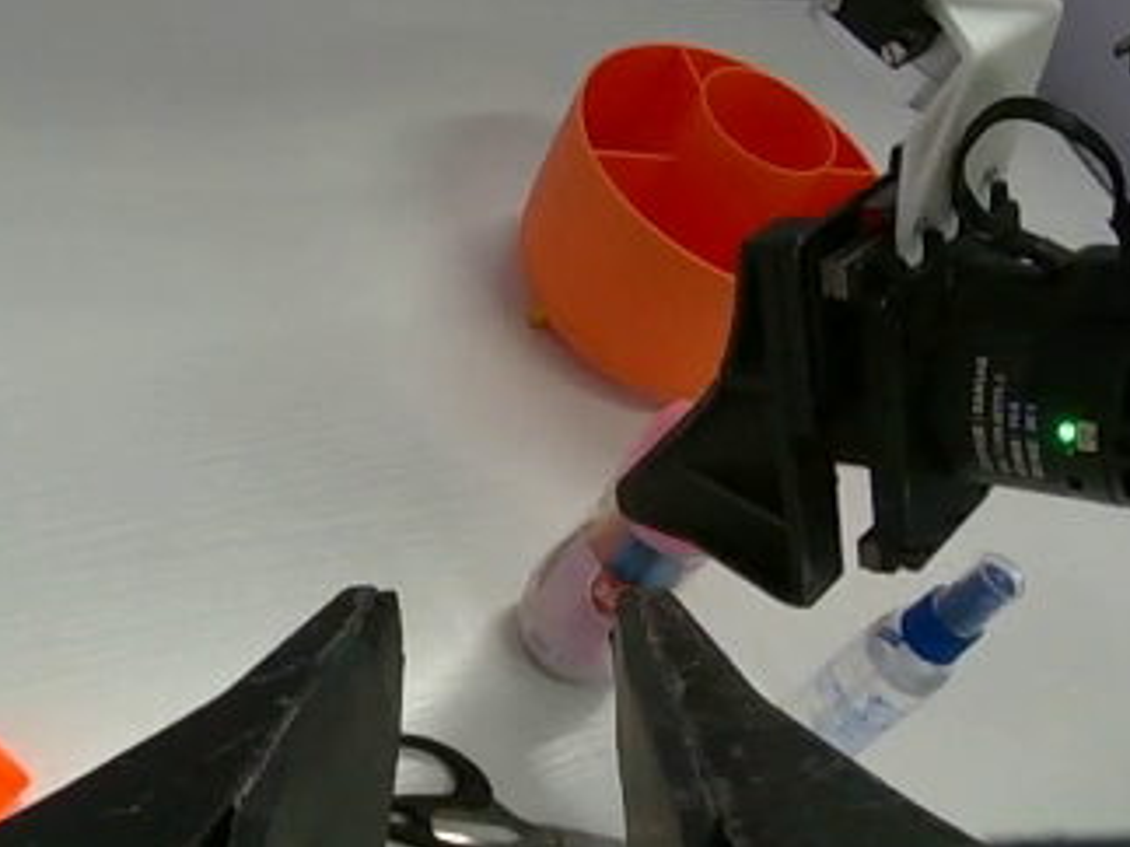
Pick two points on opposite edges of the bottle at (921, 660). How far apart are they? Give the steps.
Actual size ≈ 2.9 cm
Endpoints: (885, 618), (942, 684)
Size in the image = √((942 - 885)² + (684 - 618)²) = 87 px
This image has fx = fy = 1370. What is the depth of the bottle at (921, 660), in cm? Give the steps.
Distance from the camera = focal length · actual size / size in the image = 1370 · 2.9 / 87 = 45.7 cm
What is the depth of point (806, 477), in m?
0.34
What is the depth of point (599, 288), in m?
0.55
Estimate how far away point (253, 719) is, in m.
0.10
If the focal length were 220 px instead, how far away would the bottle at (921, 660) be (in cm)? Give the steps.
Distance from the camera = focal length · actual size / size in the image = 220 · 2.9 / 87 = 7.3 cm
